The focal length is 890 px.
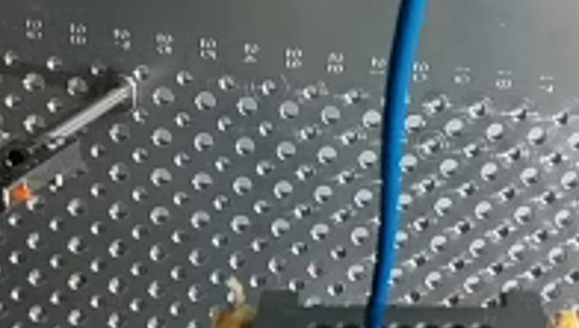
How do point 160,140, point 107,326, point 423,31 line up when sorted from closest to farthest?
point 423,31
point 160,140
point 107,326

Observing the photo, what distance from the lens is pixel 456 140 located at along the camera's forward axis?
424mm

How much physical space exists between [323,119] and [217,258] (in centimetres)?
9.0

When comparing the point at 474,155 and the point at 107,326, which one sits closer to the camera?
the point at 474,155

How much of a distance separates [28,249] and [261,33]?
162 mm

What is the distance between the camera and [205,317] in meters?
0.464

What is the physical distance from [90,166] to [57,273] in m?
0.060

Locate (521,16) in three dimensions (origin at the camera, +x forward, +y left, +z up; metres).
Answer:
(0.405, -0.106, 0.068)

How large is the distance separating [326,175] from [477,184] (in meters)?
0.074

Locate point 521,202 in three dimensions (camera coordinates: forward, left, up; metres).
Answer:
(0.428, -0.114, -0.019)

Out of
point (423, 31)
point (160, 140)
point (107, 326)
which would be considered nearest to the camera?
point (423, 31)

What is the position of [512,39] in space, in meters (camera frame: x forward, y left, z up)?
(0.408, -0.103, 0.058)

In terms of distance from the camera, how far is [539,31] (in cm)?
40.5

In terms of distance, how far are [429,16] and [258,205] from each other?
0.410 feet

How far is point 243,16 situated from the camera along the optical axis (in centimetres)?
42.0

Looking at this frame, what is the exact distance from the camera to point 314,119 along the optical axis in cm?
42.9

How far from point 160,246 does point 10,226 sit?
74 mm

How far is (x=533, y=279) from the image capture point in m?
0.439

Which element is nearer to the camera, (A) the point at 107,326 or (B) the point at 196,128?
(B) the point at 196,128

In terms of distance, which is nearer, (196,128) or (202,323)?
(196,128)

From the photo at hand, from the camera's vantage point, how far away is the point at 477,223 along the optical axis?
0.434 m

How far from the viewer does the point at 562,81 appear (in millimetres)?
411

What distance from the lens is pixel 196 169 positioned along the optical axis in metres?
0.442
